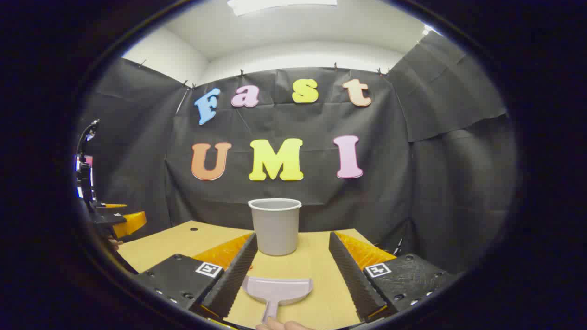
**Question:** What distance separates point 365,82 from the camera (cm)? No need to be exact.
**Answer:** Roughly 94 cm.

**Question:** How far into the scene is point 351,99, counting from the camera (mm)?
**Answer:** Roughly 924 mm.

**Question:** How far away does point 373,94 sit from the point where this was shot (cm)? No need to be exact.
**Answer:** Roughly 92 cm.

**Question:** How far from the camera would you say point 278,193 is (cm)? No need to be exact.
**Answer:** Roughly 89 cm.

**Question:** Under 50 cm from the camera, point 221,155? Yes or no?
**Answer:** No.

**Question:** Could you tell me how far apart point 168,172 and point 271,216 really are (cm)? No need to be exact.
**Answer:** Roughly 106 cm.

